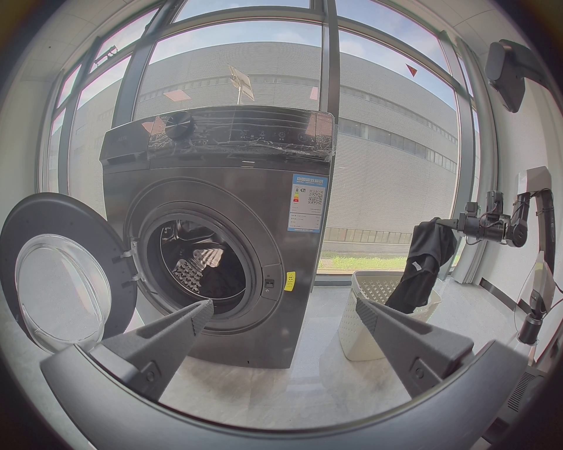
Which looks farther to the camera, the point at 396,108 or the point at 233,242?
the point at 396,108

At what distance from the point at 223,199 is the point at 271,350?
497 millimetres

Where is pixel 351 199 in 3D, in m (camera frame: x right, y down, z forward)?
(0.445, -0.161, 0.908)

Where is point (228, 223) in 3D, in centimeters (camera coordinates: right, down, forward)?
(-10.8, -0.1, 30.3)

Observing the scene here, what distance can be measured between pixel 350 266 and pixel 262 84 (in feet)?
4.533

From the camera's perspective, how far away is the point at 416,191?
901 millimetres

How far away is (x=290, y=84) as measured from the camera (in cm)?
73.0

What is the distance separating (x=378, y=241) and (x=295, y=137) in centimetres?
107.8

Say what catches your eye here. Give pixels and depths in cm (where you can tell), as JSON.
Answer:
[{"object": "basket", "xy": [363, 329]}, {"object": "drum", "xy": [201, 272], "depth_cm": 49.5}]

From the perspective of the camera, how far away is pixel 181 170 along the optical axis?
262 millimetres

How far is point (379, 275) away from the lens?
623 mm

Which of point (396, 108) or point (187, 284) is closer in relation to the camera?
point (187, 284)

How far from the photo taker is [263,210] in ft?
0.949

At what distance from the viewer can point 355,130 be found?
0.761 metres

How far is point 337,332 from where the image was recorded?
2.185 feet

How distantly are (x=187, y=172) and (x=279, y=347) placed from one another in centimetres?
55.3

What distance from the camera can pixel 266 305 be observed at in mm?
361

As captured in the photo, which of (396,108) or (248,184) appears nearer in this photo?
(248,184)
